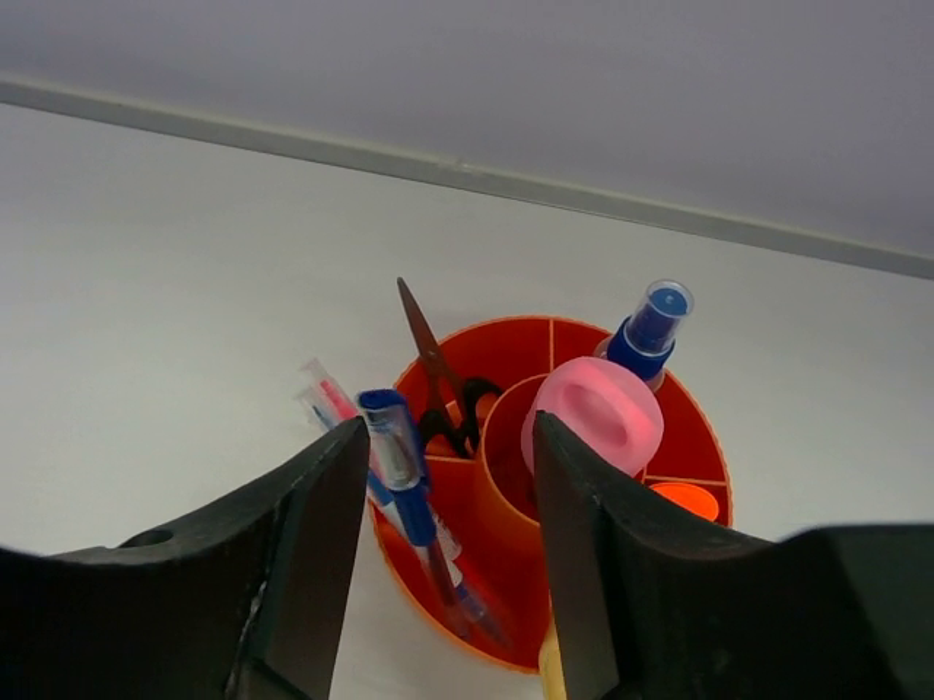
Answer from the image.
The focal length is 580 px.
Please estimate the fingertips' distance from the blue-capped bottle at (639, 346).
About 7.8 centimeters from the blue-capped bottle at (639, 346).
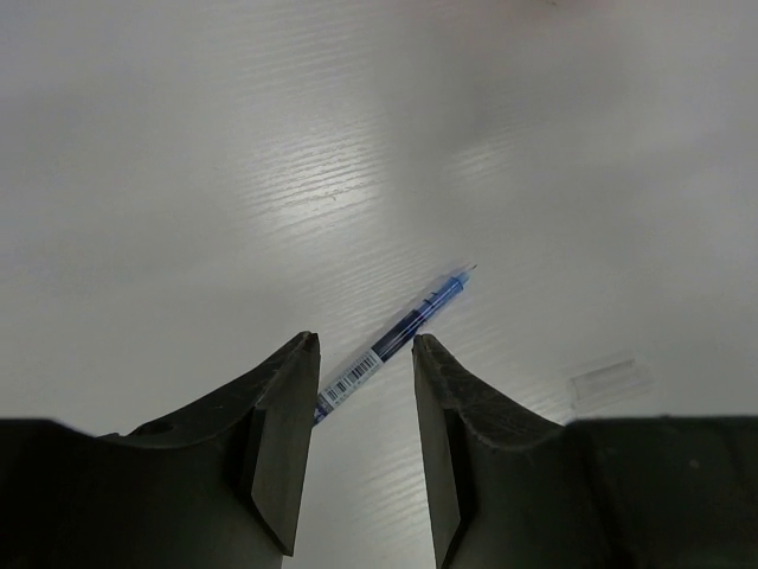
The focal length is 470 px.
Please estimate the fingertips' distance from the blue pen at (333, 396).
About 6.3 centimeters from the blue pen at (333, 396).
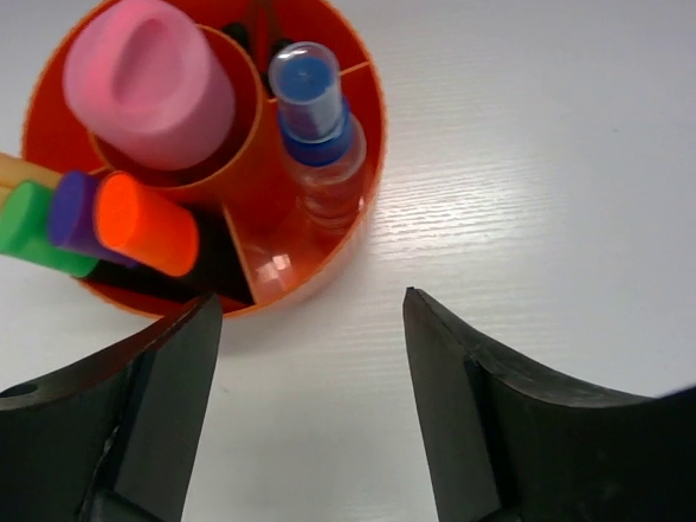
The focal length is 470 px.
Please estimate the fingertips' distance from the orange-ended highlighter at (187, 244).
About 4.7 centimeters from the orange-ended highlighter at (187, 244).
